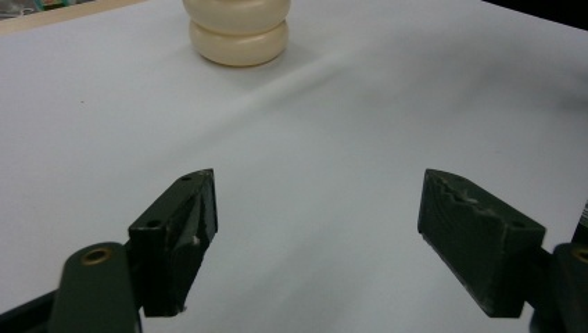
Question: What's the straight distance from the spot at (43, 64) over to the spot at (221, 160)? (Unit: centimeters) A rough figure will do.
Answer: I'd say 21 cm.

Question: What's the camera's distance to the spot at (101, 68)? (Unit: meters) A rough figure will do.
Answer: Roughly 0.29 m.

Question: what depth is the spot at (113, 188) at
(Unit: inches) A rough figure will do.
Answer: That's 8 in.

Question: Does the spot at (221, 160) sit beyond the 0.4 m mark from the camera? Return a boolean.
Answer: False

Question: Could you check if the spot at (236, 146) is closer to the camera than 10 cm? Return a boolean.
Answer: False

